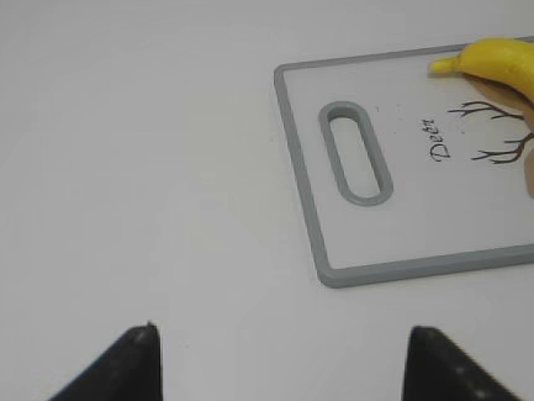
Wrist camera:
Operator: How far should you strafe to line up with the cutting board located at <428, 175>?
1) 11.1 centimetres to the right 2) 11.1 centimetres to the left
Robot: 1
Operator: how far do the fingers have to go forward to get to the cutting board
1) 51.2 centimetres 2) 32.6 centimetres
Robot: 2
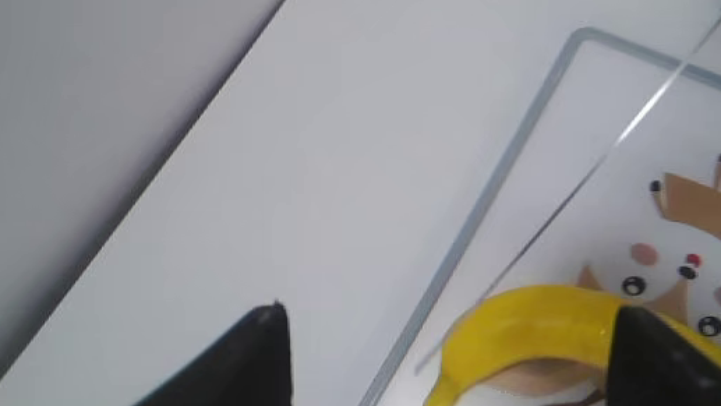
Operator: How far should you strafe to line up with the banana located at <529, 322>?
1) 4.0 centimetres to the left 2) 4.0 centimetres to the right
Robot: 2
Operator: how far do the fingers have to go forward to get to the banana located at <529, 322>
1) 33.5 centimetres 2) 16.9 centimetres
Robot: 2
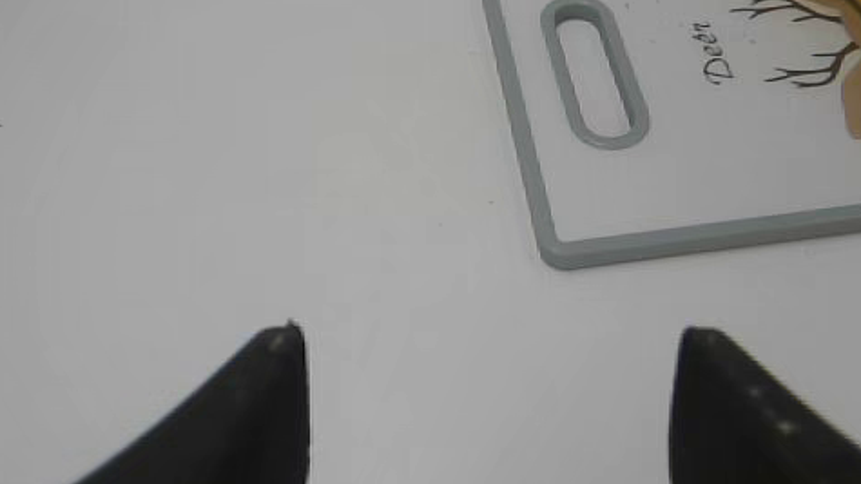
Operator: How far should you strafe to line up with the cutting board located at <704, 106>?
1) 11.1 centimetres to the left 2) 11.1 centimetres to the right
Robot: 2
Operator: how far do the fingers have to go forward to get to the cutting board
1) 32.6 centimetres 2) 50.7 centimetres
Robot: 1
